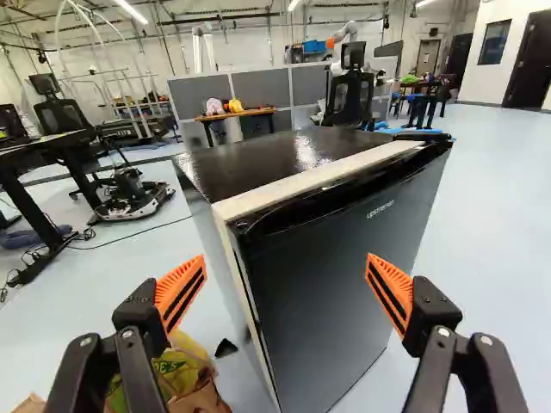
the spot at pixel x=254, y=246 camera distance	21.3 centimeters
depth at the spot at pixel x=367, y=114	184.5 centimeters
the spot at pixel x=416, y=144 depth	39.2 centimeters
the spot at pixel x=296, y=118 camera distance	317.6 centimeters
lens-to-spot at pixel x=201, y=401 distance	47.5 centimeters
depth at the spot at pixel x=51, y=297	114.3 centimeters
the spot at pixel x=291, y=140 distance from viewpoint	49.5 centimeters
